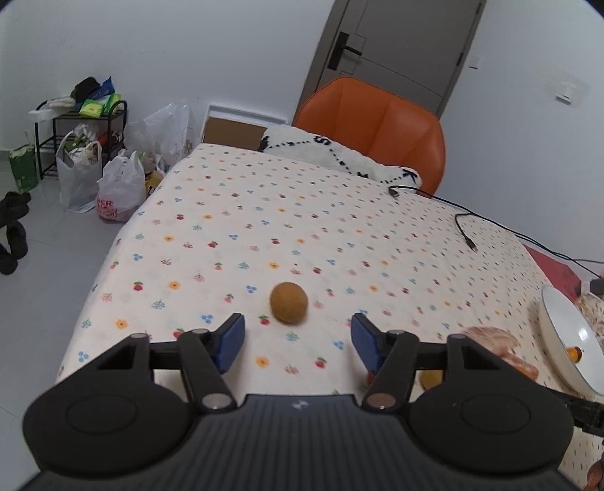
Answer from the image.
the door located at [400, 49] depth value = 1.22 meters
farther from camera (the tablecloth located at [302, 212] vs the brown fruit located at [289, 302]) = The tablecloth
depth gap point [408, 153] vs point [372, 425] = 0.74 meters
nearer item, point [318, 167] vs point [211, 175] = Point [211, 175]
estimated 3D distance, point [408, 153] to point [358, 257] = 0.67 meters
